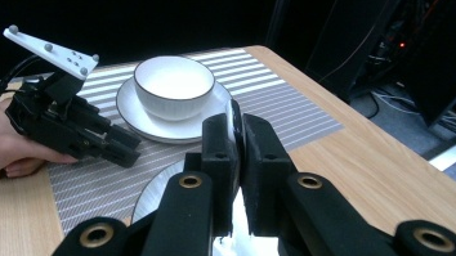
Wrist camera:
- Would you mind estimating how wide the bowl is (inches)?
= 4.2
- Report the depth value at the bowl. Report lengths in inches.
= 17.6
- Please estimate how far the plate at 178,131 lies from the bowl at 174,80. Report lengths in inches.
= 3.6
